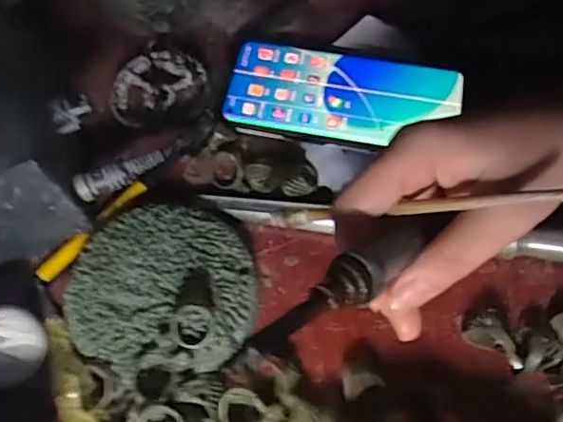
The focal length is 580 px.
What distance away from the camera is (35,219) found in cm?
31.6

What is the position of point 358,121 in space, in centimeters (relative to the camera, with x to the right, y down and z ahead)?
(5.0, -5.9, 38.5)

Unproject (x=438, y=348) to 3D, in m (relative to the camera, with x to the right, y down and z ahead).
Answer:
(0.088, 0.077, 0.331)

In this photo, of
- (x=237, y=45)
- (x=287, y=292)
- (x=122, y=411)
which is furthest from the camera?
(x=237, y=45)

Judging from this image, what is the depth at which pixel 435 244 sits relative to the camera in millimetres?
257

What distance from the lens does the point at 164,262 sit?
1.062 ft

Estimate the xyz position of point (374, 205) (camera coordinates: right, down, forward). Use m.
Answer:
(0.042, -0.002, 0.263)

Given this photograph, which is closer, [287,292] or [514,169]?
[514,169]

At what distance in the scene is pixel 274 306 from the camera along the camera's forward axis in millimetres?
338

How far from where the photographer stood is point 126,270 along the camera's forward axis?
0.322 metres

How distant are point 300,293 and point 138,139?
0.497 feet

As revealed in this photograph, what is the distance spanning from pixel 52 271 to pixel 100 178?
2.47 inches

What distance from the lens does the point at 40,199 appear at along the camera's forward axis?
301mm

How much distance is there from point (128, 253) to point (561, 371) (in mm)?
244

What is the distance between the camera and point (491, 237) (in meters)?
0.250

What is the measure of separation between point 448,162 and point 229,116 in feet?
0.567

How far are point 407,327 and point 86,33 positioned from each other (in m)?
0.313

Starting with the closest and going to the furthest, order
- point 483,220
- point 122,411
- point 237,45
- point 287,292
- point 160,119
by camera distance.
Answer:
point 483,220, point 122,411, point 287,292, point 160,119, point 237,45

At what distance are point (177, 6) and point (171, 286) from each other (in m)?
0.201

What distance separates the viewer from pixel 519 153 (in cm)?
25.5

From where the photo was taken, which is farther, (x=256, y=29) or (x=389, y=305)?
(x=256, y=29)

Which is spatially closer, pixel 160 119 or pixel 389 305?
pixel 389 305

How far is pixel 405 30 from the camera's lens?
0.431 m
